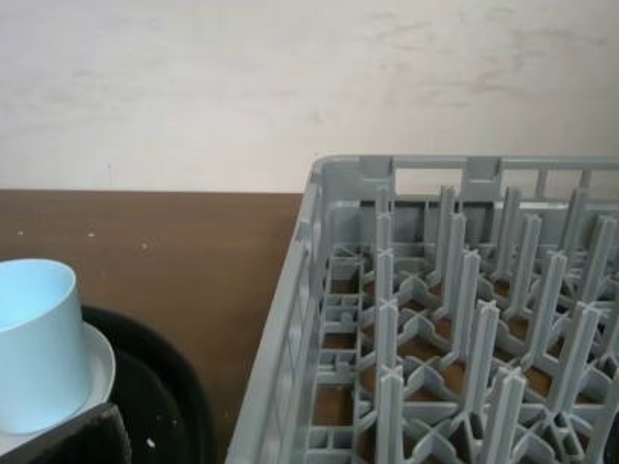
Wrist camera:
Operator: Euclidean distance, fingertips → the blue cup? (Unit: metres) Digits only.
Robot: 0.244
